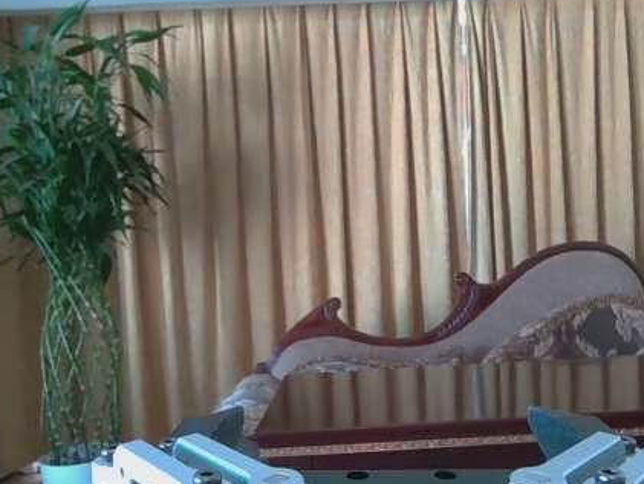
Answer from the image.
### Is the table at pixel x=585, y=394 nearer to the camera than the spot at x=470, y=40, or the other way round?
table at pixel x=585, y=394

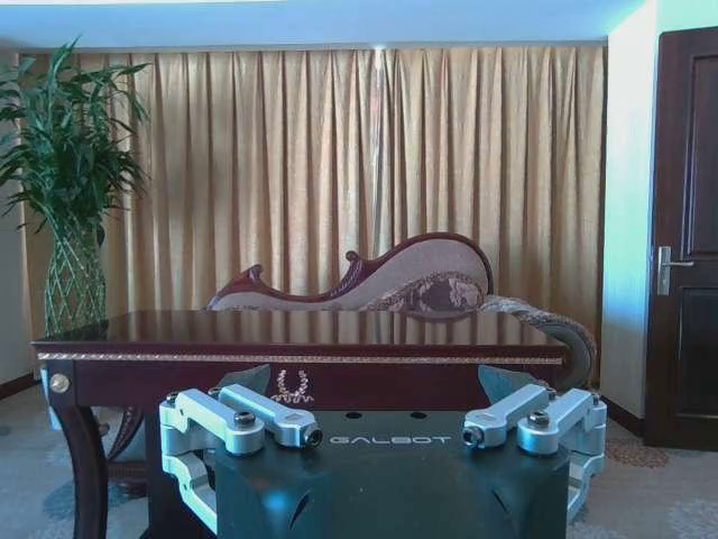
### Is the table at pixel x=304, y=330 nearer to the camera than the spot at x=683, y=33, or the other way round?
table at pixel x=304, y=330

